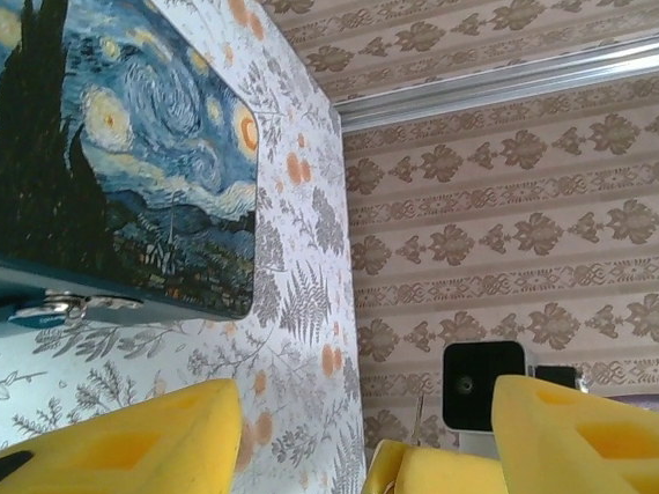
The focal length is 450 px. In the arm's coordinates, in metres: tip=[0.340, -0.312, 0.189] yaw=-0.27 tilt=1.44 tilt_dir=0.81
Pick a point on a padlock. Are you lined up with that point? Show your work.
Padlock: at (59, 303)
Where the gripper would land if it went straight down: (1, 427)
Offset right in the image ≈ 0.024 m
Offset up in the image ≈ 0.051 m
Image right, in the arm's axes = (cos(yaw), sin(yaw)) = (cos(-0.27), sin(-0.27)) = (0.964, -0.267)
Image up, in the arm's axes = (-sin(yaw), cos(yaw)) = (0.267, 0.964)
Move = offset right * image right + offset up * image up = 0.024 * (0.964, -0.267) + 0.051 * (0.267, 0.964) = (0.037, 0.043) m
Target = tip + move = (0.340, -0.312) + (0.037, 0.043) = (0.377, -0.269) m
Length of the move = sqrt(0.037^2 + 0.043^2) = 0.057 m
Lined up (within 0.02 m)? 0.057 >= 0.02, so no
